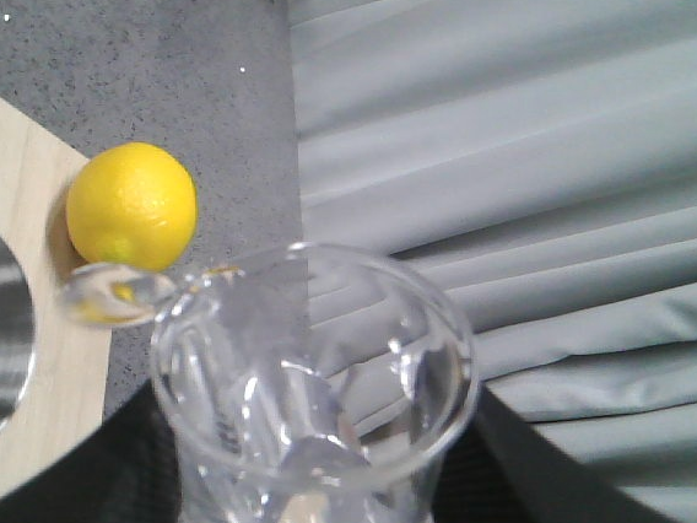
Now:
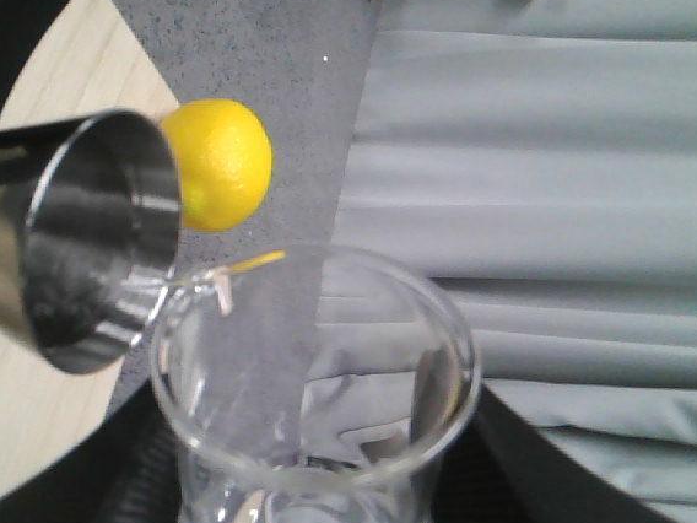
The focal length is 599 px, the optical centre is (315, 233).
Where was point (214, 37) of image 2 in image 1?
[113, 85]
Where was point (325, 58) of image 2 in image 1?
[243, 69]
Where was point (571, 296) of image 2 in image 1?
[545, 226]
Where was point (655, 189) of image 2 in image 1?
[596, 99]
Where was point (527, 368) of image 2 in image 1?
[520, 309]
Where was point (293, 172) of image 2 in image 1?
[242, 188]
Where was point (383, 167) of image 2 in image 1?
[333, 156]
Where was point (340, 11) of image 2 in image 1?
[245, 20]
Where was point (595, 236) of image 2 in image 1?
[550, 162]
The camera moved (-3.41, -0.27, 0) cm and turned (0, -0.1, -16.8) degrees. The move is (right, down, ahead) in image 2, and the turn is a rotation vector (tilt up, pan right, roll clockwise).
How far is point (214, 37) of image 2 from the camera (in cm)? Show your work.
In image 1: (113, 85)
Lens distortion: small
Corrected for the turn = (113, 85) rotated by (0, 0.1, 16.8) degrees = (166, 33)
Disparity in x = 166 - 214 = -48 px
Pixels from centre = 166 - 315 = -149 px
Depth = (focal length × move right - pixels from centre × move ahead) / disparity = (599 × (-3.41) - (-149) × 0) / (-48) = (-2042.59 - 0) / (-48) = -2042.59 / (-48) = 42.6 cm
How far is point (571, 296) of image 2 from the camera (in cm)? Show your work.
In image 1: (545, 226)
Lens distortion: small
Corrected for the turn = (545, 226) rotated by (0, 0.1, 16.8) degrees = (538, 293)
Disparity in x = 538 - 571 = -33 px
Pixels from centre = 538 - 315 = 223 px
Depth = (focal length × move right - pixels from centre × move ahead) / disparity = (599 × (-3.41) - 223 × 0) / (-33) = (-2042.59 - 0) / (-33) = -2042.59 / (-33) = 61.9 cm
